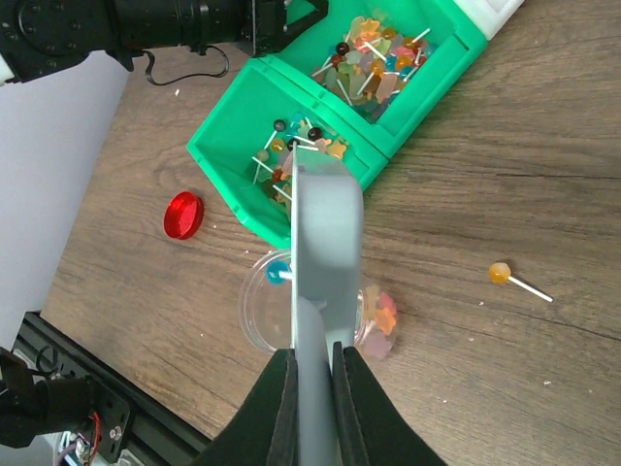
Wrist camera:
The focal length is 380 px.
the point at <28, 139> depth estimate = 658 mm
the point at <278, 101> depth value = 425 mm
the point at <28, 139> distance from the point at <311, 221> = 748 mm
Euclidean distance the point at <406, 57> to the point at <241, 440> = 373 mm
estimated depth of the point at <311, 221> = 120 mm
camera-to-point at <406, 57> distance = 356 mm
